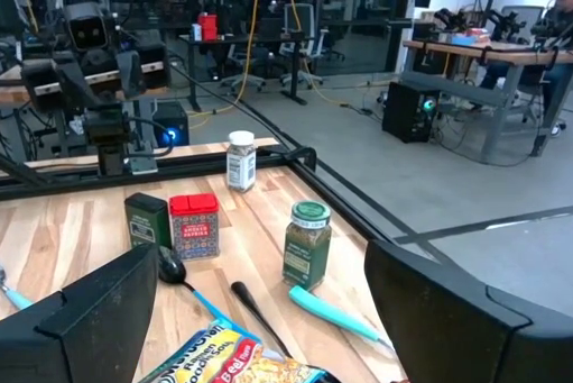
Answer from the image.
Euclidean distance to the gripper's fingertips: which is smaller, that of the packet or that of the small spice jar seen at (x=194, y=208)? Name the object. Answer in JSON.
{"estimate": "packet"}
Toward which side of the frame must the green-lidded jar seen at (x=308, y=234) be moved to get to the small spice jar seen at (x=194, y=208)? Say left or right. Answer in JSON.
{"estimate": "left"}
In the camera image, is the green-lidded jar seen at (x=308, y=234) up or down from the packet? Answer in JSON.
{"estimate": "up"}
